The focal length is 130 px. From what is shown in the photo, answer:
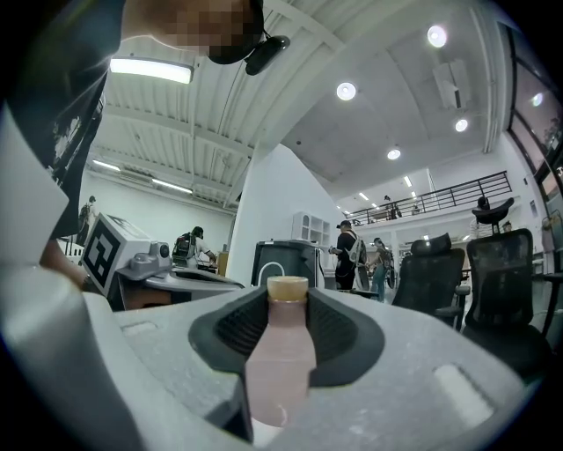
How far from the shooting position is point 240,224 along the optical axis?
4.559ft

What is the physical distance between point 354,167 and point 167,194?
314.88 inches

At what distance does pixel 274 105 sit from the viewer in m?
1.33

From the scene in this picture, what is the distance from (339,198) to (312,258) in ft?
23.74

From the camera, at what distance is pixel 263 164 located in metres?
1.67

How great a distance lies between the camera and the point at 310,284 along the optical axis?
3.888 feet

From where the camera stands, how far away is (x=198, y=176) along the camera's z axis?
2983mm

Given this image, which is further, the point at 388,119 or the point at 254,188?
the point at 388,119

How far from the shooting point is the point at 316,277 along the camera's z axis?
49.19 inches

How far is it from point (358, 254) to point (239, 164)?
277.6 cm

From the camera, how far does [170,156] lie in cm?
226.7

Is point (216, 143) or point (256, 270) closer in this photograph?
point (256, 270)

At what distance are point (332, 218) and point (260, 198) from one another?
2.61 meters

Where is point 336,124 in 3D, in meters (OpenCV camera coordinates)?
(1.896, -3.569, 4.118)

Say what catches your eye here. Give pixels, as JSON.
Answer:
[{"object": "small pink bottle", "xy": [281, 371]}]

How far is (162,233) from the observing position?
10.852 ft

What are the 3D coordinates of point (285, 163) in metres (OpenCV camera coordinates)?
(0.004, -1.365, 3.005)

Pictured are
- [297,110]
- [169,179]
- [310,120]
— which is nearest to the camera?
[297,110]
